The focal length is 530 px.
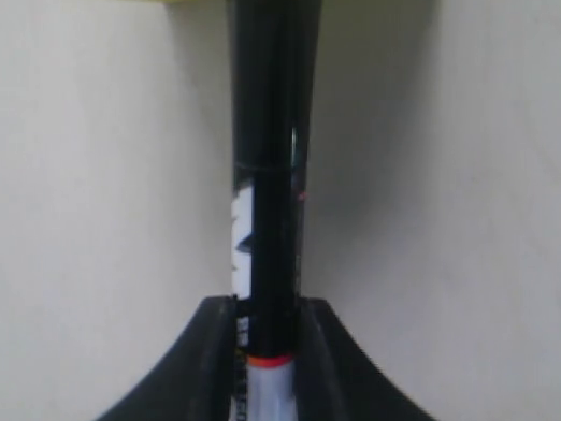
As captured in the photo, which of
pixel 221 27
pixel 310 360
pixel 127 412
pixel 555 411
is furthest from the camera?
pixel 555 411

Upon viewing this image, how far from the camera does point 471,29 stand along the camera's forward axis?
0.358 ft

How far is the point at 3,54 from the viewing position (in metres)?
0.122

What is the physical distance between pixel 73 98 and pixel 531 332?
0.401ft

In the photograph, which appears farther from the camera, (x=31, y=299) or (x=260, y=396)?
(x=31, y=299)

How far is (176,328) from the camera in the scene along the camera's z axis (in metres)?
0.142

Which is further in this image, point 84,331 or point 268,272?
point 84,331

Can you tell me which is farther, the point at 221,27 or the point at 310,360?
the point at 221,27

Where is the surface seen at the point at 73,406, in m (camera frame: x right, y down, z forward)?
(-0.060, 0.057, 0.155)

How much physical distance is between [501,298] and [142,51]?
101 mm

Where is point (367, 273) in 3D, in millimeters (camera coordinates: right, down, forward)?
(21, 15, 130)

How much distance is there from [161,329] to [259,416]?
4.3 centimetres

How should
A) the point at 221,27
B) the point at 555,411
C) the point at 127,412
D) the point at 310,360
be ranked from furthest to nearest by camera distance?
1. the point at 555,411
2. the point at 221,27
3. the point at 310,360
4. the point at 127,412

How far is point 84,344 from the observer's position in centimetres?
14.7

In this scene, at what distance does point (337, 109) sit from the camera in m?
0.117

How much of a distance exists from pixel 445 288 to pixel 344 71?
5.7 cm

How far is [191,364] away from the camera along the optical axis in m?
0.087

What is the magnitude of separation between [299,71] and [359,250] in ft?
0.176

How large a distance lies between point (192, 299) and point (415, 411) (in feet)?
0.247

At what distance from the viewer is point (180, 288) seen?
138mm

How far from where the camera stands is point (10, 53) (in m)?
0.122

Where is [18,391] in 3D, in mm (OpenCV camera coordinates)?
(-77, 53, 156)

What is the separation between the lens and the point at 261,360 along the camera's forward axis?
0.351 feet
